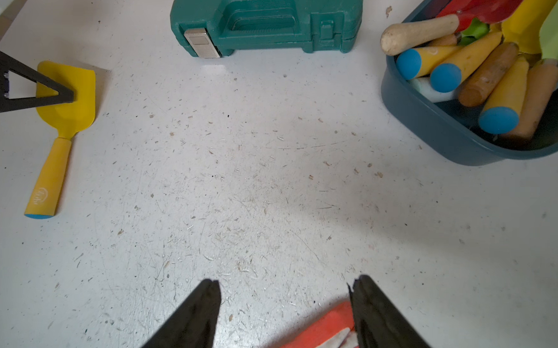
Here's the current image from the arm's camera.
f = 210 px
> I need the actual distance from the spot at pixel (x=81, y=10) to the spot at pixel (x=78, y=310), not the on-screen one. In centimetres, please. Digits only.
46.5
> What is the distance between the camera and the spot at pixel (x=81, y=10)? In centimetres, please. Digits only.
38.7
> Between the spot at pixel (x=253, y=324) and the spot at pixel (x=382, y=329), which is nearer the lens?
spot at pixel (x=382, y=329)
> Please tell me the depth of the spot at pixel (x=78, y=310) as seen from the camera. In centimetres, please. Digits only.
25.5
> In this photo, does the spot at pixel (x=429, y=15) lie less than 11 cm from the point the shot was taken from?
No.
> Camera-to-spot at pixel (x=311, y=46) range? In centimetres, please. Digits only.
27.3
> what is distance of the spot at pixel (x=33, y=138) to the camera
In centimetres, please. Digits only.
32.8
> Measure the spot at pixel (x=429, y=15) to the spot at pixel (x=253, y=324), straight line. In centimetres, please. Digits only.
35.7
